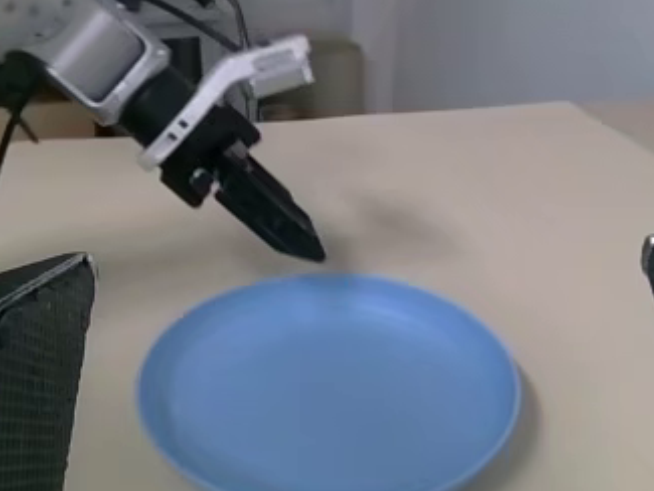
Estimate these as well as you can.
(1) How far away does the blue plate at (333, 391) sit from the point where this was shot?
[a] 197 mm
[b] 1705 mm
[c] 405 mm
[d] 831 mm
Solution: c
(2) How far away does point (324, 487) sit from the point where this was shot?
[a] 344 mm
[b] 487 mm
Solution: a
(3) Tell me the distance from the camera to point (19, 475).
[a] 37 mm
[b] 155 mm
[c] 76 mm
[d] 317 mm
Solution: c
(4) Point (461, 339) is how far from the camera?
[a] 760 mm
[b] 429 mm
[c] 242 mm
Solution: b
